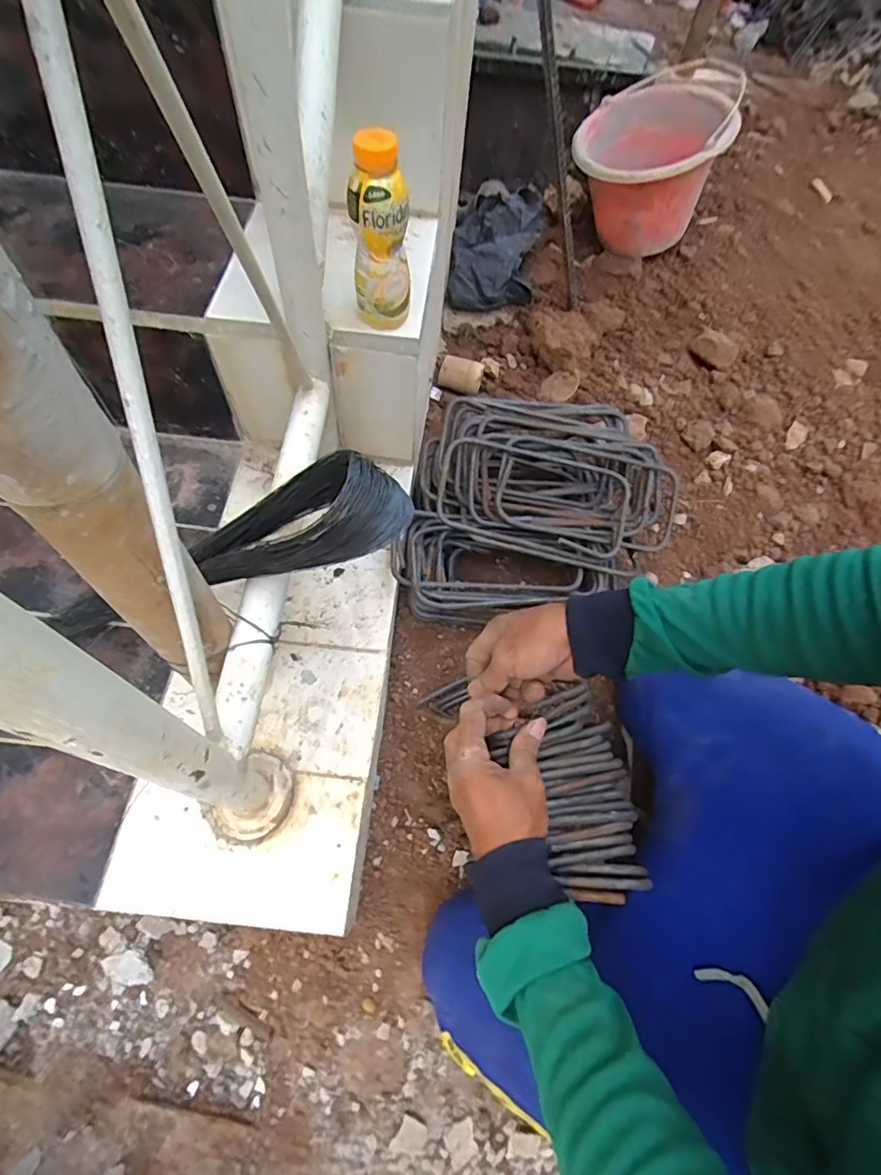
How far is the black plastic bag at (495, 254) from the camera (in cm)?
110.5
